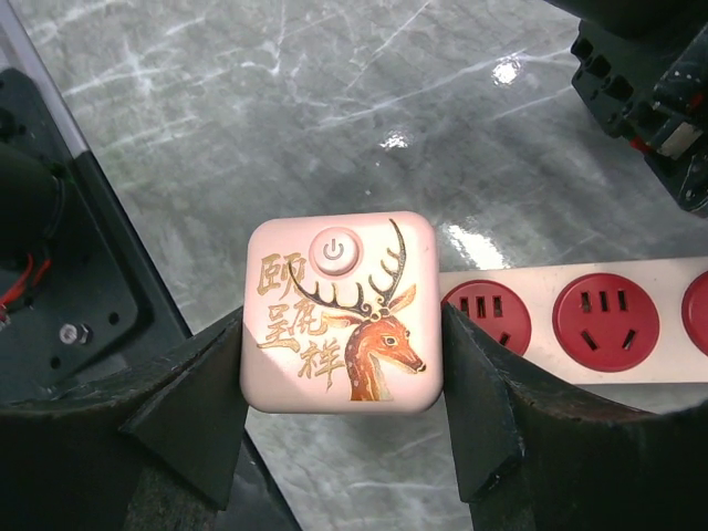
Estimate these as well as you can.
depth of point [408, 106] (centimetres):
22.6
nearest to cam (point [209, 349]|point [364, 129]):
point [209, 349]
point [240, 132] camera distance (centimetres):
24.4
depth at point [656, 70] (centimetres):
11.4
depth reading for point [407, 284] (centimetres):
11.9
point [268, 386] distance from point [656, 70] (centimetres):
13.4
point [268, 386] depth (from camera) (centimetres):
11.9
